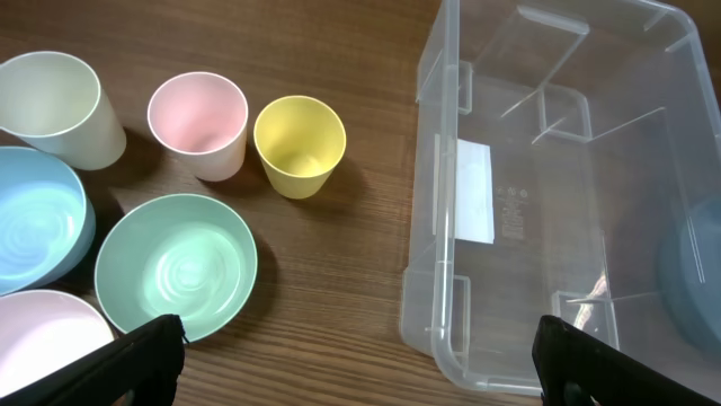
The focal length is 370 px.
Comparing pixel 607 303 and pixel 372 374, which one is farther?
pixel 607 303

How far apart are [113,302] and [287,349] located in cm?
14.3

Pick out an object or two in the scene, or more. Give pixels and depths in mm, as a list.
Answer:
- pink bowl (45, 344): 287 mm
- light blue bowl (34, 220): 315 mm
- mint bowl (175, 265): 325 mm

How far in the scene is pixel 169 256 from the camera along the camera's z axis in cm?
32.6

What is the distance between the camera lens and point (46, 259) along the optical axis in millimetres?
306

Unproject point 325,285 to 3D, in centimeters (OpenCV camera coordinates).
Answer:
(-3.4, 7.7, 34.7)

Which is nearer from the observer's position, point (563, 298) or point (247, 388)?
point (247, 388)

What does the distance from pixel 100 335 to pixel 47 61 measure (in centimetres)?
22.2

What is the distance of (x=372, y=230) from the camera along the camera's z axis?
374 mm

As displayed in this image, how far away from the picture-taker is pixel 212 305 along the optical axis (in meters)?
0.32

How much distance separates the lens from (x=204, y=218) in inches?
12.89

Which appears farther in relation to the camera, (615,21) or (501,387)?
(615,21)

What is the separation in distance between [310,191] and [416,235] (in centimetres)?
10.9

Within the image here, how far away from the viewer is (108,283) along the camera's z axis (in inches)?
11.09

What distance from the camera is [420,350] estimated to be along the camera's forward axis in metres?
0.31

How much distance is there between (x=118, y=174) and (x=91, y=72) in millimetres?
96

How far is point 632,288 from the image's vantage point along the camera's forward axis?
0.38 meters

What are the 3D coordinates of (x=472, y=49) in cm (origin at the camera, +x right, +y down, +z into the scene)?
(13.4, -18.6, 43.6)
